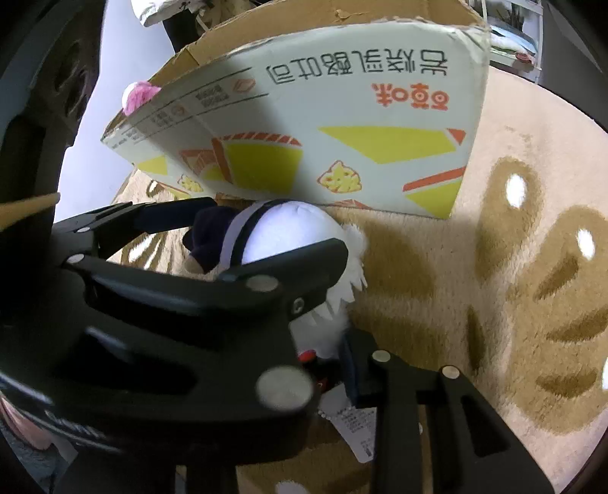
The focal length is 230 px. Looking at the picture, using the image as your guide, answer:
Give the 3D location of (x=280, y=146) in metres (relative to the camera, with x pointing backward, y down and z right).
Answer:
(-0.102, -0.050, -0.010)

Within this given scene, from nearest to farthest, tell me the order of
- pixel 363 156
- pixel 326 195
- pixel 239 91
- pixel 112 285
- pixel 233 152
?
1. pixel 112 285
2. pixel 239 91
3. pixel 363 156
4. pixel 233 152
5. pixel 326 195

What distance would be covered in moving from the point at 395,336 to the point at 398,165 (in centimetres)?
8.4

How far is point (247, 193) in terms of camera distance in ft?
0.53

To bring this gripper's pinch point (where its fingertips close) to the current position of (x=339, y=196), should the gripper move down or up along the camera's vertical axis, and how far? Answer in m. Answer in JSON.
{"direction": "up", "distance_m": 0.069}

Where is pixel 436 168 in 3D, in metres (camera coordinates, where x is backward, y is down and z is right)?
(-0.084, -0.035, 0.057)

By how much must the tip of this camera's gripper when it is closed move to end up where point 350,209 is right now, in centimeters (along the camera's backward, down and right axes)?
(-1.7, -6.3, 2.9)

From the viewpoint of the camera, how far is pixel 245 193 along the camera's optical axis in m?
0.16

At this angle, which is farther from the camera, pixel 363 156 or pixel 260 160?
pixel 260 160

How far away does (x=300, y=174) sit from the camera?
122 mm

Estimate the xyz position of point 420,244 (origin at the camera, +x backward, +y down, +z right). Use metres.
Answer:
(-0.121, -0.005, 0.066)

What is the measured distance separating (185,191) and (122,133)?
0.09 metres

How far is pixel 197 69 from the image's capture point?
60 mm

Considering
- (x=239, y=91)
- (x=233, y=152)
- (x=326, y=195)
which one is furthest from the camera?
(x=326, y=195)

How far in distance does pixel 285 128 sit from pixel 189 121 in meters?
0.05

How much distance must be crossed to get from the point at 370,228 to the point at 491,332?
0.10 meters

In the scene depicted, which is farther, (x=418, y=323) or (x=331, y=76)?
(x=418, y=323)

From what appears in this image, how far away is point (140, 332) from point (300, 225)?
72 millimetres

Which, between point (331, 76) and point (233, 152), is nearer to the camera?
point (331, 76)

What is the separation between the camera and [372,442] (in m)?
0.09

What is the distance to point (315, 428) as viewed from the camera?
10.6 centimetres

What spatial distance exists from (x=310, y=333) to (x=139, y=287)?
0.07 m

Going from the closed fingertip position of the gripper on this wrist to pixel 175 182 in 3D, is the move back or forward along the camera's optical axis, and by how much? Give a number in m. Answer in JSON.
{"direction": "forward", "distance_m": 0.045}

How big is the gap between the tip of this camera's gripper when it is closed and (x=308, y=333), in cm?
4.0

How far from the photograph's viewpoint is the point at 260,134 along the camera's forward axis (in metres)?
0.10

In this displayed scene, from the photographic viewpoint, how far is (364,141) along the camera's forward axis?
0.08 metres

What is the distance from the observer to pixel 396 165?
92 mm
